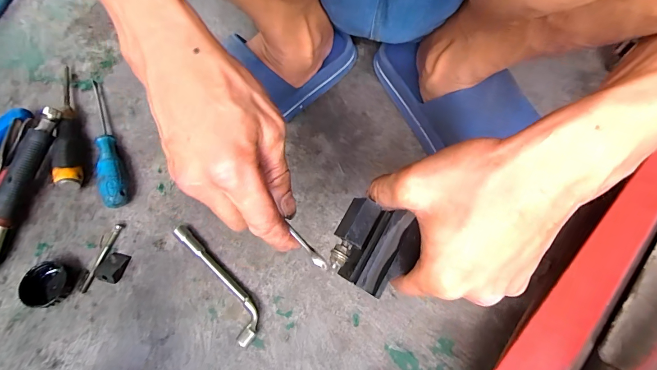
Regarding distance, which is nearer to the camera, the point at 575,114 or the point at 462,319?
the point at 575,114

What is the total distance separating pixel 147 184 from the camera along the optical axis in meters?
0.404

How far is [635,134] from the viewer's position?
0.160 meters

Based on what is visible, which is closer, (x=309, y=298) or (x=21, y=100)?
(x=309, y=298)

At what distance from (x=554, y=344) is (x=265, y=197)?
255 mm

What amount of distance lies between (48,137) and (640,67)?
0.541 m

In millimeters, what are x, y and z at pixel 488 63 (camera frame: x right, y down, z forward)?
(141, -107, 296)

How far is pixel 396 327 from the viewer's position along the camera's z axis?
13.19 inches

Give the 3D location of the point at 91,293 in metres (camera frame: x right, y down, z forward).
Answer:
(-0.248, 0.114, 0.351)

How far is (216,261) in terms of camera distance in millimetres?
365

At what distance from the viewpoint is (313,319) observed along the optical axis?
1.114ft

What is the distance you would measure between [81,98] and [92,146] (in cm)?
8.9

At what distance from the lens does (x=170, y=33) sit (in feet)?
0.639

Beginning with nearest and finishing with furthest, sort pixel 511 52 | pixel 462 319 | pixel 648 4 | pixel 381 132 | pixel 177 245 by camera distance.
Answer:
pixel 648 4, pixel 511 52, pixel 462 319, pixel 177 245, pixel 381 132

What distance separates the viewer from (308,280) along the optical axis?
355 mm

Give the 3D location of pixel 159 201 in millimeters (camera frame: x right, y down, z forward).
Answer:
(-200, 19, 397)

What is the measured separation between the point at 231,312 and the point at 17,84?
0.448 metres

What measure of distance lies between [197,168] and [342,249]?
0.336 feet

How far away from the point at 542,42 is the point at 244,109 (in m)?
0.207

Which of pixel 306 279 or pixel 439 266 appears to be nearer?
pixel 439 266

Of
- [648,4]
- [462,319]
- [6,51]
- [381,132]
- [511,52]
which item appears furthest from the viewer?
[6,51]

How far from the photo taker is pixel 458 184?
0.591ft

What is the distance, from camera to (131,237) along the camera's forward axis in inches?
14.90
